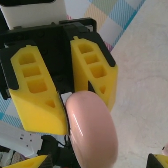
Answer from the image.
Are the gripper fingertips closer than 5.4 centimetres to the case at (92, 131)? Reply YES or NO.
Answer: YES
